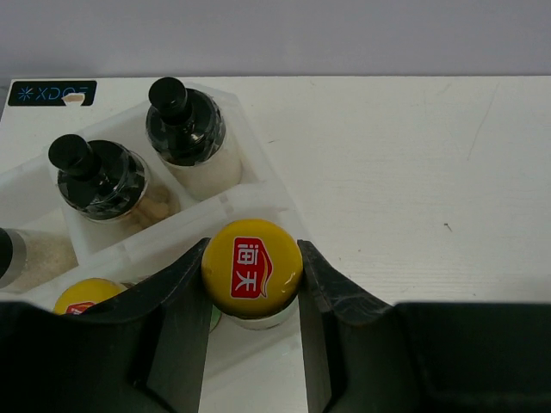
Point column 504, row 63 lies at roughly 13.6 inches from the camera.
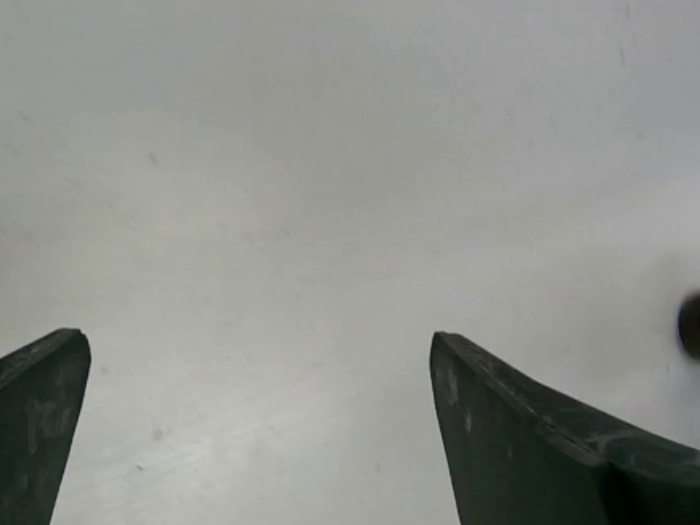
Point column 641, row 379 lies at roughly 20.8 inches from the camera.
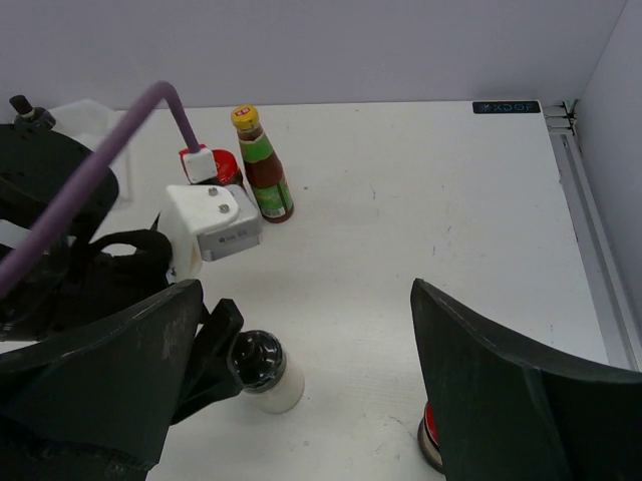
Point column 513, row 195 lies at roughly 22.8 inches from the camera.
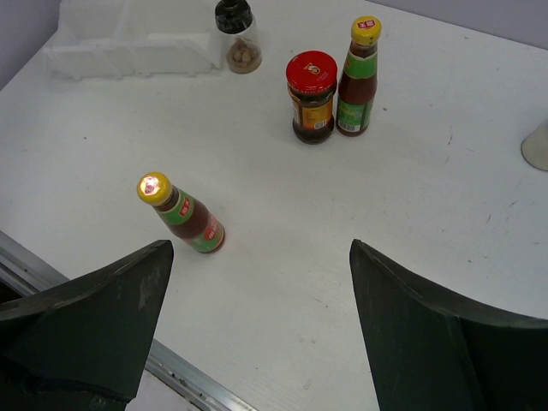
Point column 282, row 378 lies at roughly 16.8 inches from the camera.
